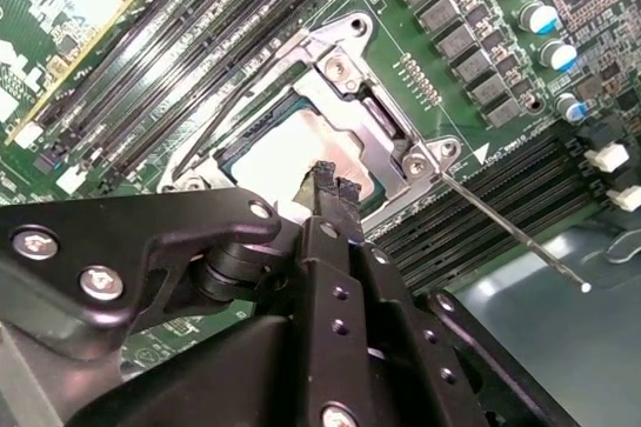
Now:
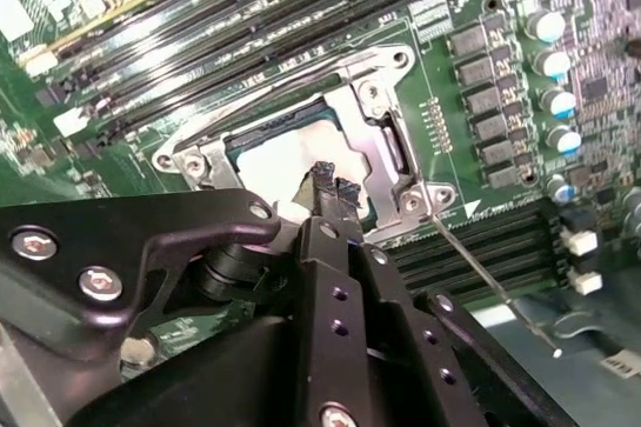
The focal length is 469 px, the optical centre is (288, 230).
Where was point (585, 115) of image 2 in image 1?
[575, 22]
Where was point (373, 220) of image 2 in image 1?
[381, 194]
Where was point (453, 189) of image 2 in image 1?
[456, 140]
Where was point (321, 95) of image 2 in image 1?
[291, 87]
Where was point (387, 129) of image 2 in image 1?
[367, 100]
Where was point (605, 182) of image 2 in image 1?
[622, 86]
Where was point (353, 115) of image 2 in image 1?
[328, 97]
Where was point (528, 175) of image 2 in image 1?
[533, 103]
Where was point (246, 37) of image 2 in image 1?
[202, 53]
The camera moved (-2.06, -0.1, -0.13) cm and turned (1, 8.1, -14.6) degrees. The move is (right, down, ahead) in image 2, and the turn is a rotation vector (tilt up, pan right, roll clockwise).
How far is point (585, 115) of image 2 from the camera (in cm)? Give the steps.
In image 1: (575, 22)
Lens distortion: small
Corrected for the turn = (575, 22) rotated by (-1, -8.1, 14.6) degrees = (527, 111)
Shift in x = 527 − 585 = -58 px
Pixels from centre = 527 − 288 = 239 px
Depth = (focal length × move right − pixels from centre × move ahead) / shift = (469 × (-2.06) − 239 × (-0.13)) / (-58) = (-966.14 − (-31.07)) / (-58) = -935.07 / (-58) = 16.1 cm
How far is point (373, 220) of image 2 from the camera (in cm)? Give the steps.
In image 1: (381, 194)
Lens distortion: small
Corrected for the turn = (381, 194) rotated by (-1, -8.1, 14.6) degrees = (319, 219)
Shift in x = 319 − 373 = -54 px
Pixels from centre = 319 − 288 = 31 px
Depth = (focal length × move right − pixels from centre × move ahead) / shift = (469 × (-2.06) − 31 × (-0.13)) / (-54) = (-966.14 − (-4.03)) / (-54) = -962.11 / (-54) = 17.8 cm
